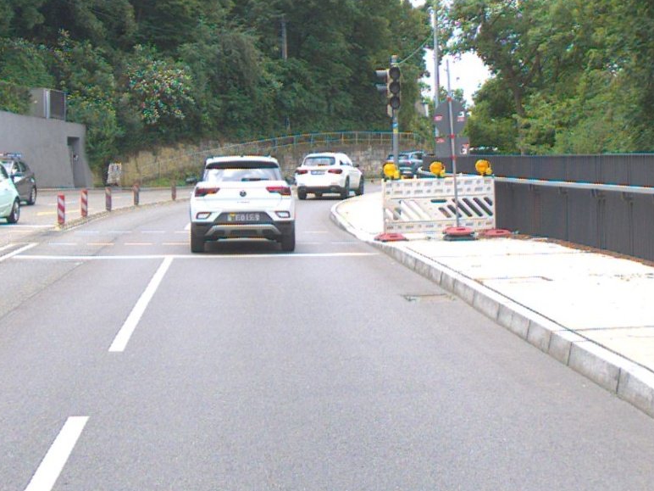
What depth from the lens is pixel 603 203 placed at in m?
19.5

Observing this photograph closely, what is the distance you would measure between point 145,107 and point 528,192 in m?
44.6

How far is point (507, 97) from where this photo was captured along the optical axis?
4649cm

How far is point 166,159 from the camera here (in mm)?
69850

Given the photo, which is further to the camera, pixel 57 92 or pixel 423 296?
pixel 57 92

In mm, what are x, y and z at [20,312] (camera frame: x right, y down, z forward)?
(-3155, 653, 14192)

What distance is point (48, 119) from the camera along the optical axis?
196 ft

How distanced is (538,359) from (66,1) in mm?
59584

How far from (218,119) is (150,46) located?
18.9 ft

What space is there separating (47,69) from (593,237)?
48.3 m

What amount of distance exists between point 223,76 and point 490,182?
50405 mm

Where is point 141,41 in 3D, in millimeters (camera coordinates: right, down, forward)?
(-10260, -10723, 75063)

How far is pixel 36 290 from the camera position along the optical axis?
16597 mm

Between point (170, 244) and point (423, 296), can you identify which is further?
point (170, 244)

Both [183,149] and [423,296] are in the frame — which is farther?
[183,149]

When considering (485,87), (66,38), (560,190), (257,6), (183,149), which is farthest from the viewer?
(257,6)

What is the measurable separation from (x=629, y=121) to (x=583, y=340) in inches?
563

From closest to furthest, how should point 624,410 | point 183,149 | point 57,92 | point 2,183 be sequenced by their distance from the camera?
1. point 624,410
2. point 2,183
3. point 57,92
4. point 183,149

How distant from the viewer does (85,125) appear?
62.7 m

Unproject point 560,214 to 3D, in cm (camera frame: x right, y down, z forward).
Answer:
(375, -47, 2194)

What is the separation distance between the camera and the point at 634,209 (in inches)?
706

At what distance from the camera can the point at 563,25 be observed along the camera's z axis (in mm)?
39340

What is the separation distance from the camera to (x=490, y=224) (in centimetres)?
2537
